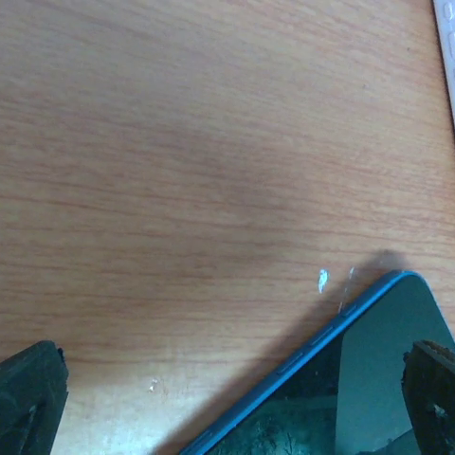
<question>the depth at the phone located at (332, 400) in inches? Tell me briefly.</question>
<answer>Roughly 4.9in from the viewpoint.</answer>
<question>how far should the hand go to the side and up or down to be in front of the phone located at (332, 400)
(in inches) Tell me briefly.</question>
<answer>Shift 1.3in right and 1.3in down.</answer>
